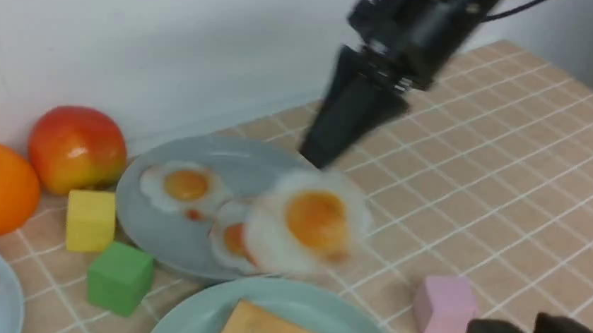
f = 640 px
Question: If someone meant to list the green cube at column 119, row 274 and the pink block at column 443, row 300 from left to right but mistakenly went right to left, which would they name first, the pink block at column 443, row 300 or the green cube at column 119, row 274?
Answer: The pink block.

Question: With the camera turned upside down around its lens axis, which side of the green cube at column 119, row 274 would the pink block at column 443, row 300 be on, right or left?
Answer: Left.

